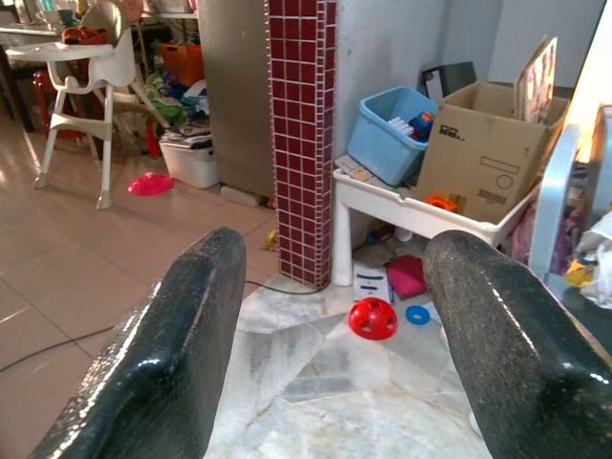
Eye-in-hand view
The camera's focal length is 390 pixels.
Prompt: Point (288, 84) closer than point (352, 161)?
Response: yes

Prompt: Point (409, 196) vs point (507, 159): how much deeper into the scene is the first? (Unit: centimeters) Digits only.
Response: 22.0

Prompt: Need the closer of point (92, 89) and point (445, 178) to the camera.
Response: point (445, 178)

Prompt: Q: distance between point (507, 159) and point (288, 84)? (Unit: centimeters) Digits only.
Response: 58.4

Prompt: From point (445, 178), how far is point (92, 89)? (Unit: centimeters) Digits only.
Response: 160.8

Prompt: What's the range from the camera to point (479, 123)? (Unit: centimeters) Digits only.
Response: 93.1

